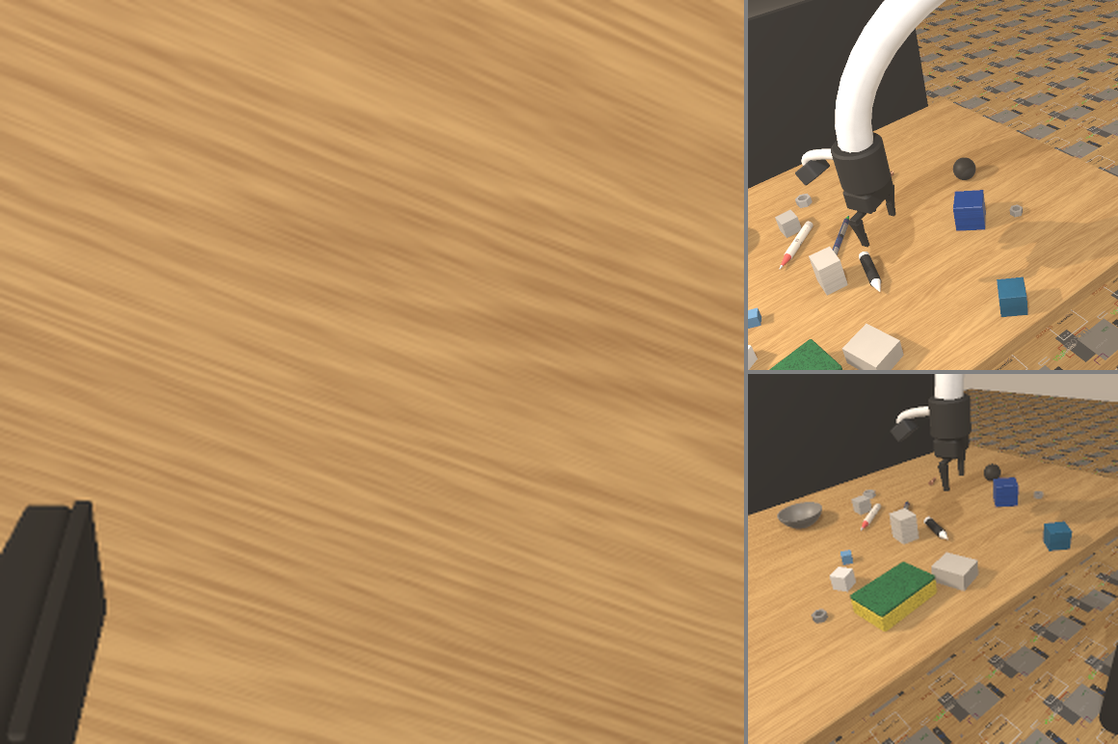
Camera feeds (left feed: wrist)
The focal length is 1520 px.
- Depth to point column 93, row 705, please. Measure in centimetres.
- 27.5 cm
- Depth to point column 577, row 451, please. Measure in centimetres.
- 24.4 cm
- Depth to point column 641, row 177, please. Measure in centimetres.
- 21.7 cm
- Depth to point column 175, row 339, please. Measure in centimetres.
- 23.2 cm
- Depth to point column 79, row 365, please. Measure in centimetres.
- 23.4 cm
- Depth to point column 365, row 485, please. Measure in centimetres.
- 24.7 cm
